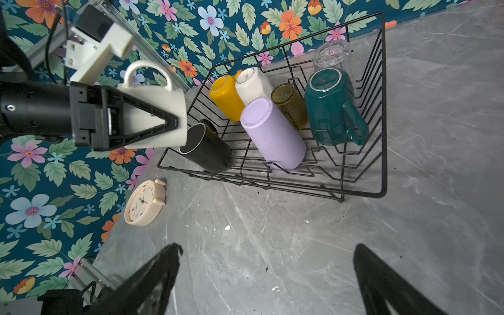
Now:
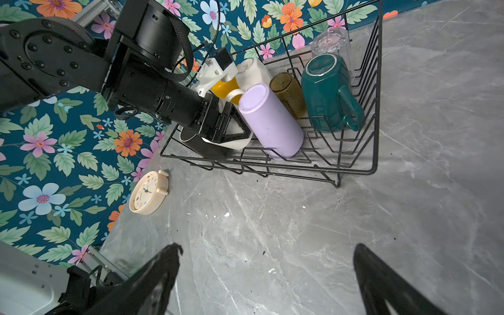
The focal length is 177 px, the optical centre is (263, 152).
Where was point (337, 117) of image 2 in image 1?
[339, 130]
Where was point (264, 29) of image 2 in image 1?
[263, 36]
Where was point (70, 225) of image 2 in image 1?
[62, 238]
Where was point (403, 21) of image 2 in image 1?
[402, 31]
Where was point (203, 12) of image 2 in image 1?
[201, 18]
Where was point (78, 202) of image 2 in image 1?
[70, 213]
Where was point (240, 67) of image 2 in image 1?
[240, 76]
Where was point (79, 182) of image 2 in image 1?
[71, 192]
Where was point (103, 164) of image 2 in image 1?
[96, 172]
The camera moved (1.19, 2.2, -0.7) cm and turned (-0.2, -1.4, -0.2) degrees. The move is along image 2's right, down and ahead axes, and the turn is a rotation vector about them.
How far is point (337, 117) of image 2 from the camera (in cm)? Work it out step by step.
Same point in image 1: (339, 130)
Lens distortion: small
Without the rotation = (339, 130) rotated by (0.2, 1.4, 0.2) degrees = (344, 129)
Disparity in y = 129 - 117 = 12 px
Pixels from centre = 129 - 152 = -23 px
Depth = (focal length * move down - pixels from centre * move ahead) / disparity = (177 * 2.2 - (-23) * (-0.7)) / 12 = (389.4 - 16.1) / 12 = 373.3 / 12 = 31.1 cm
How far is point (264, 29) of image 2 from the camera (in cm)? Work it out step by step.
Same point in image 1: (263, 36)
Lens distortion: small, but non-square pixels can throw off triangulation
Estimated depth ~ 59.5 cm
